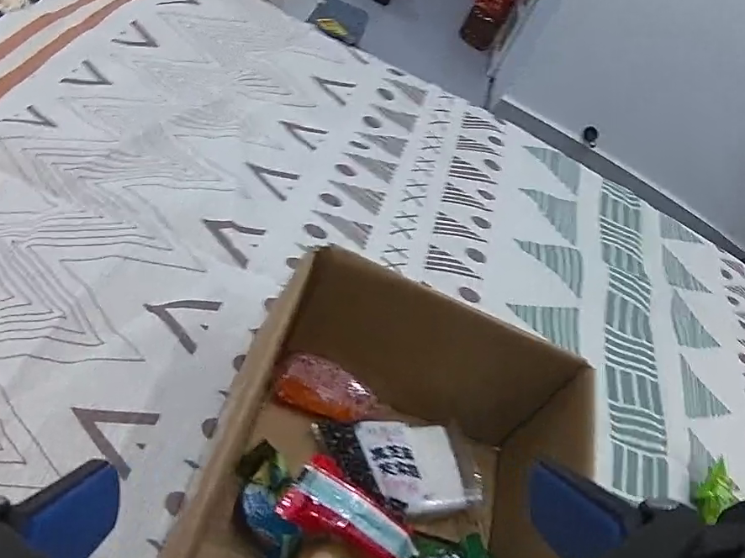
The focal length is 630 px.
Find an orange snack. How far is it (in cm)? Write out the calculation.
Position in the image: (324, 385)
Edges: (321, 417), (340, 366)
Size in pixels = sqrt((340 - 321)^2 + (417 - 366)^2) = 54 px
True size ≈ 2.9 cm
Distance from the camera = focal length * true size / size in pixels = 630 * 2.9 / 54 = 33.8 cm
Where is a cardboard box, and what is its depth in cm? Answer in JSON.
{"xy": [422, 313], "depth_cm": 29.9}
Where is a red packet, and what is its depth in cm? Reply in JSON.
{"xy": [342, 503], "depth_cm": 25.8}
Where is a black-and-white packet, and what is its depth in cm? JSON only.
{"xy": [404, 459], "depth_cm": 30.0}
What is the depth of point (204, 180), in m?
0.440
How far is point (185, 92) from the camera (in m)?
0.506
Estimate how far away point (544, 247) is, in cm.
53.3
